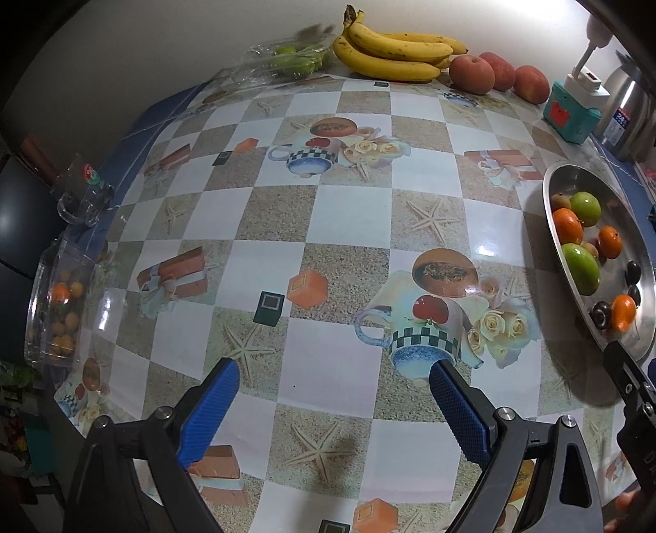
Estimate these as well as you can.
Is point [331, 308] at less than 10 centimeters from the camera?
No.

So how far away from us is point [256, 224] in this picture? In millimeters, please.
Approximately 214 millimeters.

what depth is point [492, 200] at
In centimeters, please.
Approximately 19.4 centimeters.

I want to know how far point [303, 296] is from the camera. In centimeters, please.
Approximately 18.5 centimeters.

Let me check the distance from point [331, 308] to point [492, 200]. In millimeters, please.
Approximately 181 millimeters.

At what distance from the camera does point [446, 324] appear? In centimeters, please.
Approximately 16.6 centimeters.

